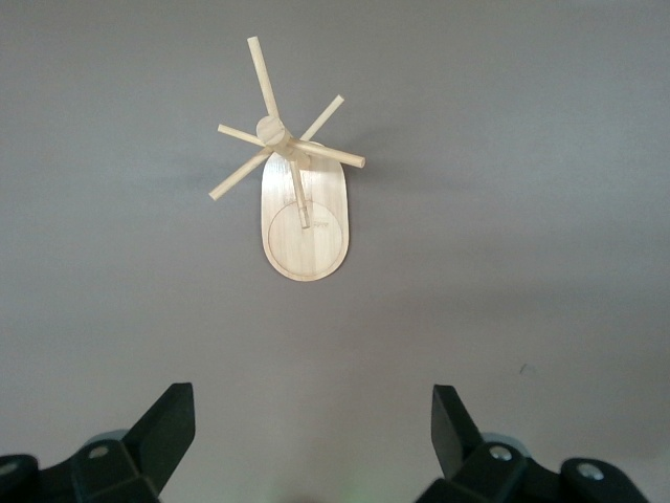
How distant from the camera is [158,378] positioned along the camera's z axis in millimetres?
689

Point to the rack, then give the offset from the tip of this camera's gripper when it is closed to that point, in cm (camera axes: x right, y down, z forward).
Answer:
(303, 215), offset (-3.0, -10.9, 30.5)

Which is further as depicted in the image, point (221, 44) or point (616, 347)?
point (616, 347)

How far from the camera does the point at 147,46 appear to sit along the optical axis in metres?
0.617

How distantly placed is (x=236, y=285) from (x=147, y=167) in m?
0.235

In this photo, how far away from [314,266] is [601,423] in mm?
561

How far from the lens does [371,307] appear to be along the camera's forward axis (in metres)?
0.668

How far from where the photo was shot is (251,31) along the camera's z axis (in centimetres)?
61.3

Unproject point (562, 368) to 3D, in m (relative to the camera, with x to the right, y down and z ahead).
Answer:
(0.378, 0.189, 0.678)

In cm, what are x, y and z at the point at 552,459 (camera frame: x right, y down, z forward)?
(37.2, 35.4, 70.0)

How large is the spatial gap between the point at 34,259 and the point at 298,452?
1.804 feet

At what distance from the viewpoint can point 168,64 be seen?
2.036 ft

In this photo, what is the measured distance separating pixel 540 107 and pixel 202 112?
1.722 ft

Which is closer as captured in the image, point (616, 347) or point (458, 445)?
point (458, 445)

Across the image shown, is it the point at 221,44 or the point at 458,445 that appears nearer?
the point at 458,445

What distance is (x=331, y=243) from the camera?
645 millimetres

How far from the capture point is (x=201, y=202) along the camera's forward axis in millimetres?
648

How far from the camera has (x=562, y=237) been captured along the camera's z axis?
649mm
